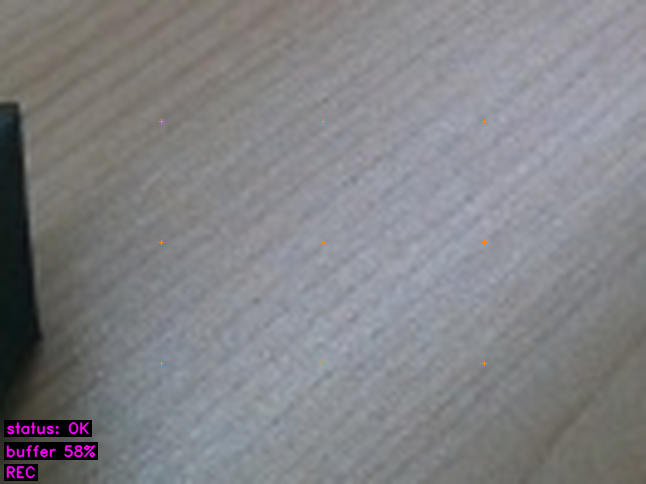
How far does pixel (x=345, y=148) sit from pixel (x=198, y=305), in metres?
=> 0.023 m
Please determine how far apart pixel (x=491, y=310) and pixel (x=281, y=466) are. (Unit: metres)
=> 0.025 m
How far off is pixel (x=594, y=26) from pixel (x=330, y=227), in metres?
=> 0.039 m
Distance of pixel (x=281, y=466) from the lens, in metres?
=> 0.100 m
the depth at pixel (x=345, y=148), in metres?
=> 0.112 m
